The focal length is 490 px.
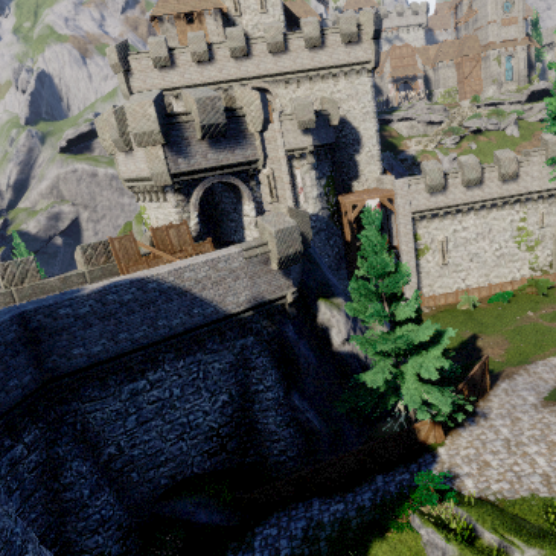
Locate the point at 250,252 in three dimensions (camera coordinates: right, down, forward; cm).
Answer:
(-106, -107, 2112)

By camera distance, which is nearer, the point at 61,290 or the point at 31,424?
the point at 31,424

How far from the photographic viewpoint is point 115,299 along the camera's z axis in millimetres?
18401

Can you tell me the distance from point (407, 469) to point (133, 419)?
1119cm

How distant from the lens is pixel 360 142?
42811 millimetres

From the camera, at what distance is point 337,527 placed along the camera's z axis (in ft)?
58.1

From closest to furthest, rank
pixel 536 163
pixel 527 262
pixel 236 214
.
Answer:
pixel 236 214 < pixel 536 163 < pixel 527 262

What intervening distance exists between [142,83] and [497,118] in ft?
168

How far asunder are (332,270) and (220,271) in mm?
22710

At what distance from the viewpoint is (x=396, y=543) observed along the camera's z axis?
15.5m

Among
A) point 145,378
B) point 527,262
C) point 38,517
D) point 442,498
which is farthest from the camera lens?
point 527,262

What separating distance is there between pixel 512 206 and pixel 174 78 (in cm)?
2913

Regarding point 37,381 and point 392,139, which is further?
point 392,139

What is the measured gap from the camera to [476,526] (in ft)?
44.9

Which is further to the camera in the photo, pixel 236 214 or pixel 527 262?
pixel 527 262

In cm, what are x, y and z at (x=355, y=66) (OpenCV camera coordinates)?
(667, -1755, 4106)

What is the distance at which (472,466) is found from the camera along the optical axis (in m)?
17.4

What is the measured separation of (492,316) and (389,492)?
22.7 m

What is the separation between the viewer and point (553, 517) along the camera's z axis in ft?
44.1

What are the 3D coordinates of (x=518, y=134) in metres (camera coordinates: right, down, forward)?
(34.99, -20.68, 68.20)

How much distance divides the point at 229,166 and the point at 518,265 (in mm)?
27869

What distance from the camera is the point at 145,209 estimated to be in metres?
27.3

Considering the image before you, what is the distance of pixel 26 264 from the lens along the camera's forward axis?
20.8m
